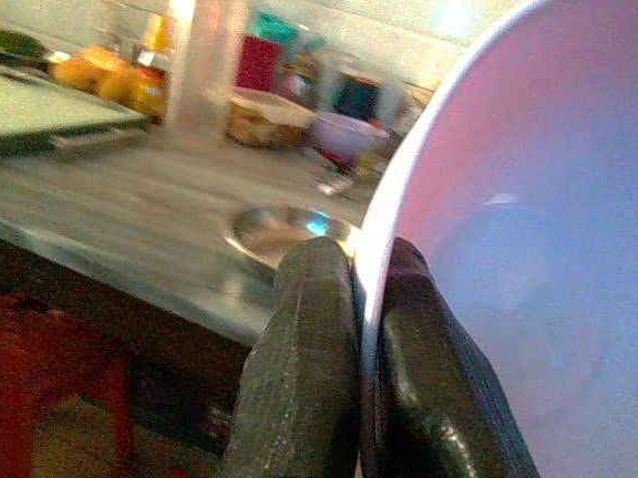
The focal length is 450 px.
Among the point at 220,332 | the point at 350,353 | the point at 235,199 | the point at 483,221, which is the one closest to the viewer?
the point at 350,353

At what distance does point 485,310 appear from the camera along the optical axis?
0.13 meters

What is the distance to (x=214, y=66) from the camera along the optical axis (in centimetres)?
60.8

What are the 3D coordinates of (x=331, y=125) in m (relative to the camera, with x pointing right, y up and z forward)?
(0.022, 0.194, 0.760)

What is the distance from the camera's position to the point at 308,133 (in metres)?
0.78

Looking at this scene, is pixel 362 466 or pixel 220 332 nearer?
pixel 362 466

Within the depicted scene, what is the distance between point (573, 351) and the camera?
0.459 feet

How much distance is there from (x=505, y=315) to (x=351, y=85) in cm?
78.3

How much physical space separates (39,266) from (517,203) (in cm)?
35.0

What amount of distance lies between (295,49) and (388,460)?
2.905ft

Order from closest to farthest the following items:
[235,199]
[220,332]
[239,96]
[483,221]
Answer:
[483,221] < [220,332] < [235,199] < [239,96]

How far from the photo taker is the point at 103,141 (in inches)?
21.12

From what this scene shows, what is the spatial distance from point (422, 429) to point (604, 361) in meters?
0.12

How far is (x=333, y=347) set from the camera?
0.06 meters

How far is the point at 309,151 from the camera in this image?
0.78 metres

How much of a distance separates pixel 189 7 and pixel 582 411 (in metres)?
0.61

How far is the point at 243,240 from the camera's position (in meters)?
0.39

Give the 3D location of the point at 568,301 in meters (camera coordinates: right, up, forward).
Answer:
(0.077, -0.019, 0.138)

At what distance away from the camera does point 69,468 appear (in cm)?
85.4

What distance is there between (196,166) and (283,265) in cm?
52.7

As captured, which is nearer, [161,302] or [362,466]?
[362,466]

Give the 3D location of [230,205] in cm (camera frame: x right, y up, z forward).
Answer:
(-9.4, 3.6, 47.6)
